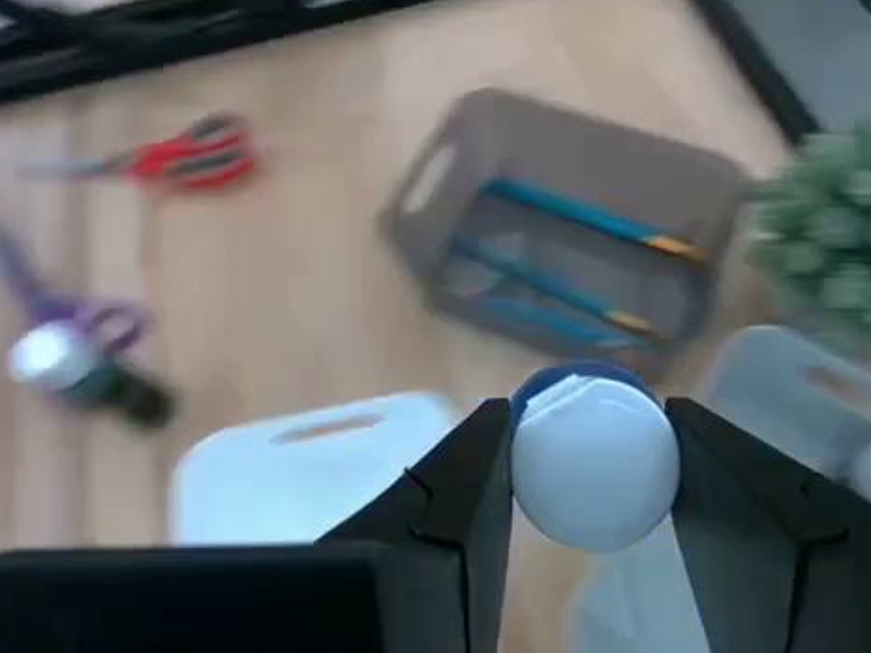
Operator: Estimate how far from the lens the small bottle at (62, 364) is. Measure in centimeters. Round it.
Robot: 31cm or so.
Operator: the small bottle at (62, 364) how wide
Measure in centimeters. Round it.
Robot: Something like 3cm.
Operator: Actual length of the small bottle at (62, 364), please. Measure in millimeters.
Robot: I'd put the small bottle at (62, 364) at 99mm.
